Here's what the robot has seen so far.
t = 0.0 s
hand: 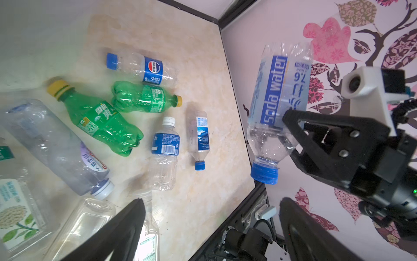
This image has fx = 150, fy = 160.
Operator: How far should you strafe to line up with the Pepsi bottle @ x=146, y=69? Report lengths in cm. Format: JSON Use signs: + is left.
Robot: {"left_cm": 14.2}
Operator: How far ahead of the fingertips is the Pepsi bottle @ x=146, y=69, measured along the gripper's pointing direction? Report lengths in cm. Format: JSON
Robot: {"answer_cm": 29.0}
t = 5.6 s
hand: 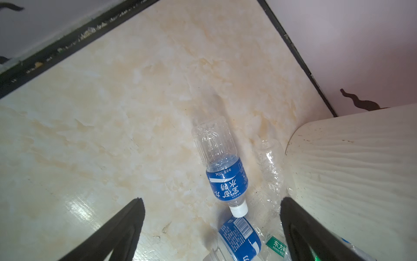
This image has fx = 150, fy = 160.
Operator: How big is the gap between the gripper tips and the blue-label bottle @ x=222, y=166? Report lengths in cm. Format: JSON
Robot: {"answer_cm": 13.4}
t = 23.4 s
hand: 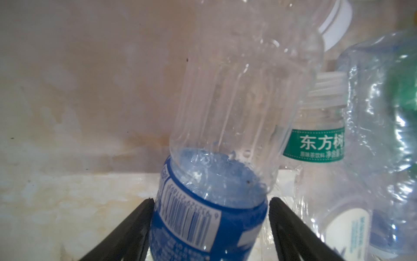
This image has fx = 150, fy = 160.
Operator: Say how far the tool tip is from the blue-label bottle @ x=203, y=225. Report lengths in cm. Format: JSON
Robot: {"answer_cm": 3.7}
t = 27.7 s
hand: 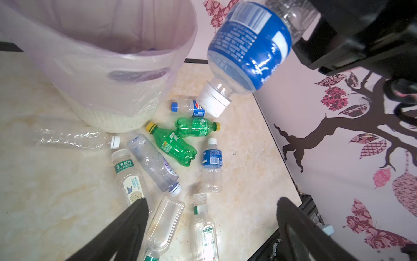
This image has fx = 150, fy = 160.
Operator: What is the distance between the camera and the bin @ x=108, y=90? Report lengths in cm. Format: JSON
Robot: {"answer_cm": 19.2}
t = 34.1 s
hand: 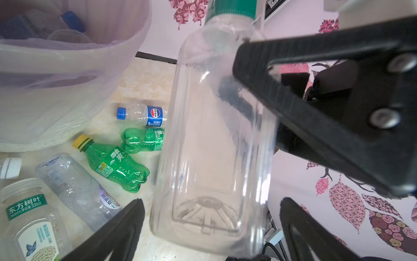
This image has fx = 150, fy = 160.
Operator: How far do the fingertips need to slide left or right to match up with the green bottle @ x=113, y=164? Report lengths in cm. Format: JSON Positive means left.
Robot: {"left_cm": 20.2}
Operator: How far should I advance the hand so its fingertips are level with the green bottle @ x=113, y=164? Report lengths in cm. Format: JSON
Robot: {"answer_cm": 17.9}
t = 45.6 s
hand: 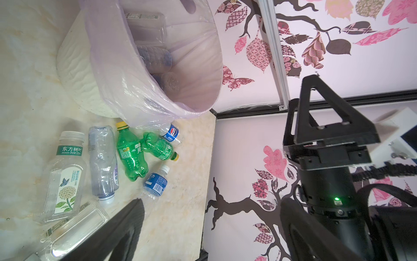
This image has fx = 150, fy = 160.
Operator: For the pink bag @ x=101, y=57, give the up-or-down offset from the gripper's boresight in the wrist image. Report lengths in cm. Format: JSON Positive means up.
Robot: {"up_cm": 7.6}
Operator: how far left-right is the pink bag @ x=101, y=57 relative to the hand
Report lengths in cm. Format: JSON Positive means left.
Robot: {"left_cm": 13.8}
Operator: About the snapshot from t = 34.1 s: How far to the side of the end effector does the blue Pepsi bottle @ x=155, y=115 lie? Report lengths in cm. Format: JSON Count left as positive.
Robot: {"left_cm": 15.4}
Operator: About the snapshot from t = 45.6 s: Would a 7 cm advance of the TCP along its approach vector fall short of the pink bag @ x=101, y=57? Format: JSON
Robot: {"answer": true}
